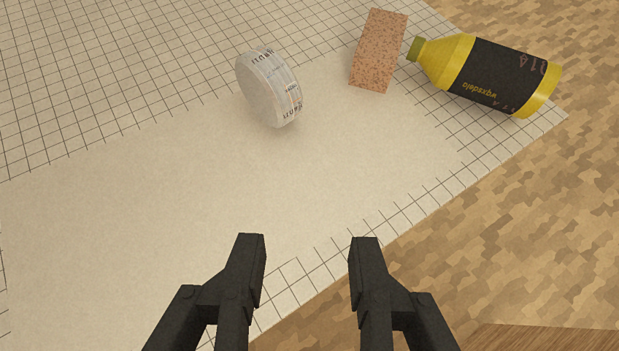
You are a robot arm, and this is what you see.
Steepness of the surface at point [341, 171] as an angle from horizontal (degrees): 0
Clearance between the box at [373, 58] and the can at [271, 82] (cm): 9
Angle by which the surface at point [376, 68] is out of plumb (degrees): 0
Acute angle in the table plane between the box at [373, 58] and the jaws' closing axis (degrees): 74
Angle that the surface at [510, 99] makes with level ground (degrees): 82
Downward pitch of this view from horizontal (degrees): 64
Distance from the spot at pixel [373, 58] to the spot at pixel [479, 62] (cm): 12
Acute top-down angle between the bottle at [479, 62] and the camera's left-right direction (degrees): 28
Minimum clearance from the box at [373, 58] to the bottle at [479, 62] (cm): 1
